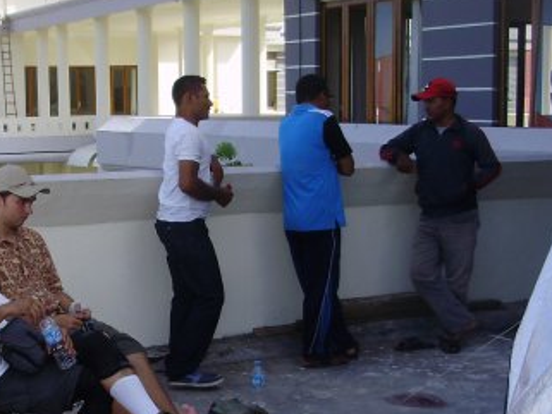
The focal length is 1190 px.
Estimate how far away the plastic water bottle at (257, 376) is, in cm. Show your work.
Opposite edges: (257, 359), (257, 390)
True span ≈ 16.5 cm
Apparent span = 390 - 359 = 31 px
Depth = focal length * true span / apparent span = 1190 * 16.5 / 31 = 633.4 cm
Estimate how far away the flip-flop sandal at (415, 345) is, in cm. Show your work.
Opposite edges: (394, 347), (435, 341)
True span ≈ 24.9 cm
Apparent span = sqrt((435 - 394)^2 + (347 - 341)^2) = 41 px
Depth = focal length * true span / apparent span = 1190 * 24.9 / 41 = 722.7 cm
